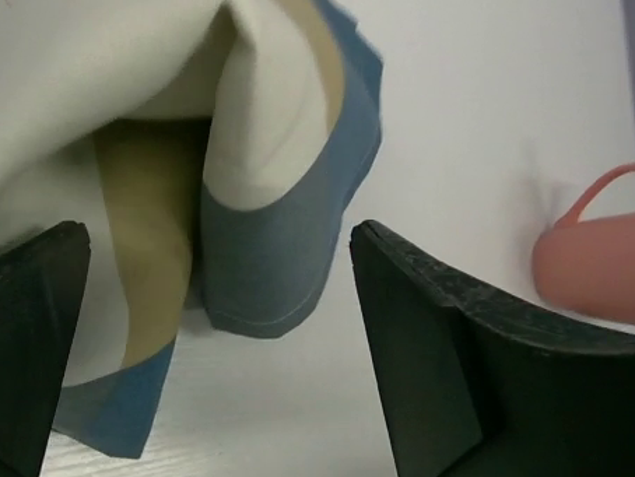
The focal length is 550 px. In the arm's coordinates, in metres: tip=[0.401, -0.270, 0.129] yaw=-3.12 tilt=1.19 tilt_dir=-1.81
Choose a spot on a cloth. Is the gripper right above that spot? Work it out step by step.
Cloth: at (49, 91)
Going straight down, the gripper lands at: (166, 243)
Gap right in the picture ≈ -0.050 m
Gap up in the picture ≈ 0.026 m
Picture right, in the arm's axes = (cos(yaw), sin(yaw)) = (cos(-3.12), sin(-3.12)) = (-1.000, -0.022)
Picture up, in the arm's axes = (-sin(yaw), cos(yaw)) = (0.022, -1.000)
Move = gap right · picture right + gap up · picture up = -0.050 · (-1.000, -0.022) + 0.026 · (0.022, -1.000) = (0.051, -0.025) m
Target = tip + move = (0.401, -0.270) + (0.051, -0.025) = (0.452, -0.295) m
Distance to move = √(0.051² + (-0.025)²) = 0.057 m
Lined up (within 0.02 m)? 0.057 ≥ 0.02, so no
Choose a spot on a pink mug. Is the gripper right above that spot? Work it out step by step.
Pink mug: at (611, 269)
Going straight down, the gripper lands at: (166, 243)
Gap right in the picture ≈ 0.348 m
Gap up in the picture ≈ 0.000 m
Picture right, in the arm's axes = (cos(yaw), sin(yaw)) = (cos(-3.12), sin(-3.12)) = (-1.000, -0.022)
Picture up, in the arm's axes = (-sin(yaw), cos(yaw)) = (0.022, -1.000)
Move = gap right · picture right + gap up · picture up = 0.348 · (-1.000, -0.022) + 0.000 · (0.022, -1.000) = (-0.348, -0.008) m
Target = tip + move = (0.401, -0.270) + (-0.348, -0.008) = (0.053, -0.278) m
Distance to move = √((-0.348)² + (-0.008)²) = 0.348 m
Lined up (within 0.02 m)? 0.348 ≥ 0.02, so no
